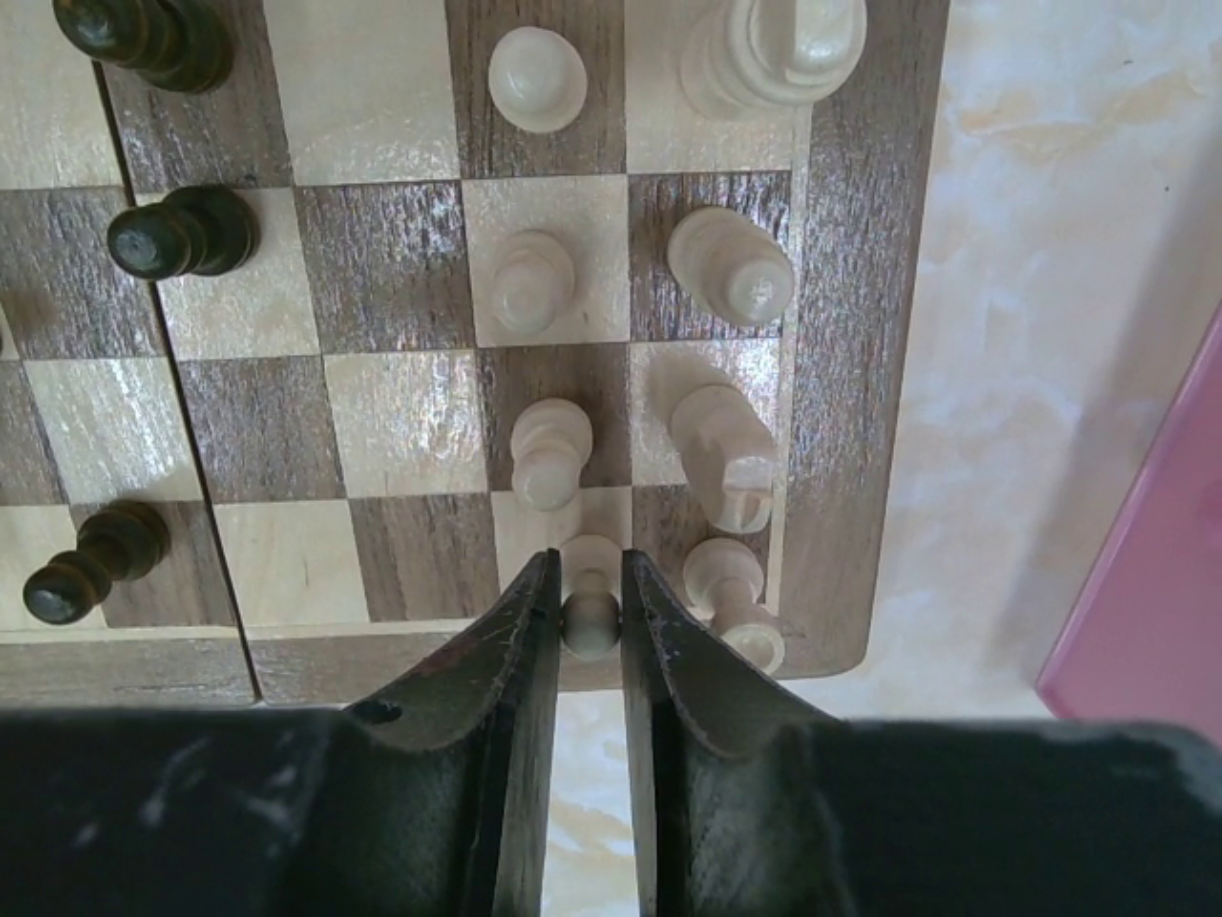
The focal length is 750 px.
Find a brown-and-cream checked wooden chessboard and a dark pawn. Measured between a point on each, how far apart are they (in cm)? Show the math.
Brown-and-cream checked wooden chessboard: pixel (312, 405), depth: about 14.8 cm
Dark pawn: pixel (125, 535), depth: about 14.9 cm
Difference across the image: about 4.6 cm
Depth difference = 14.9 - 14.8 = 0.1 cm
Distance = sqrt(difference across the image^2 + depth difference^2) = sqrt(4.6^2 + 0.1^2) = 4.6 cm
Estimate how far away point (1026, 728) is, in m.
0.034
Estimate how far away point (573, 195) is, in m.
0.135
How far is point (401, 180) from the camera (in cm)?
13.3
